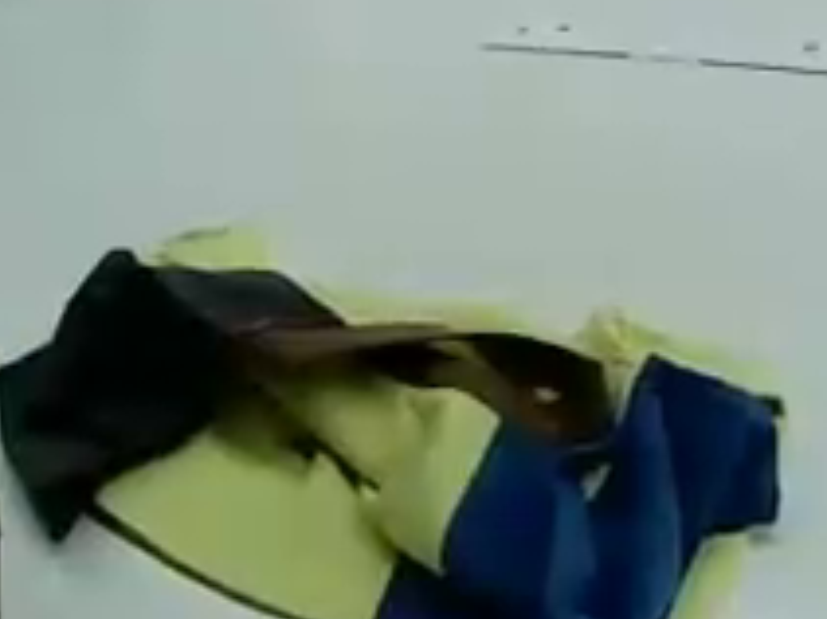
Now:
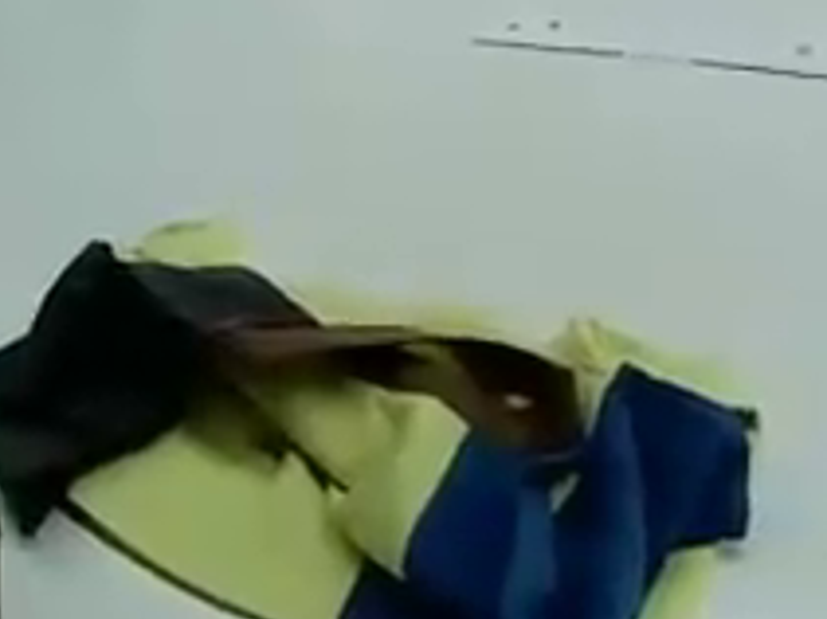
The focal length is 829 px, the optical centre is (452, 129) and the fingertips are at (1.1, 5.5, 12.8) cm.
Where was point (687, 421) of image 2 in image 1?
[716, 409]
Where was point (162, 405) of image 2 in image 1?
[189, 409]
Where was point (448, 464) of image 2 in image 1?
[481, 458]
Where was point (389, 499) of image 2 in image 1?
[422, 495]
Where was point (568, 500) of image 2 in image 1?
[600, 490]
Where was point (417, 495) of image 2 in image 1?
[450, 490]
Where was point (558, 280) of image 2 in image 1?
[576, 277]
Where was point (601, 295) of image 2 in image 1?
[623, 290]
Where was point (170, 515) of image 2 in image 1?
[201, 517]
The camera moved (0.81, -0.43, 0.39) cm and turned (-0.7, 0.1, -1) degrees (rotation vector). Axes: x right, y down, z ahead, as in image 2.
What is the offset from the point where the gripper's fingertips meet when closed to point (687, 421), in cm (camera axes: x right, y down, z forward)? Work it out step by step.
In image 1: (716, 409)
Lens distortion: too large to triangulate
Depth by eye: about 26.1 cm
Right of the camera: about 8.0 cm
Down from the camera: about 9.9 cm
From the fingertips = (right, down, depth) - fingertips = (8.0, 9.9, 26.1) - (1.1, 5.5, 12.8) = (6.9, 4.4, 13.3) cm
Between the fingers? no
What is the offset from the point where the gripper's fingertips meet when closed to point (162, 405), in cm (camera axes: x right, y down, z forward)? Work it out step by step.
In image 1: (189, 409)
Lens distortion: too large to triangulate
Depth by eye: about 32.0 cm
Right of the camera: about -12.2 cm
Down from the camera: about 11.6 cm
From the fingertips = (right, down, depth) - fingertips = (-12.2, 11.6, 32.0) - (1.1, 5.5, 12.8) = (-13.3, 6.1, 19.2) cm
Between the fingers? no
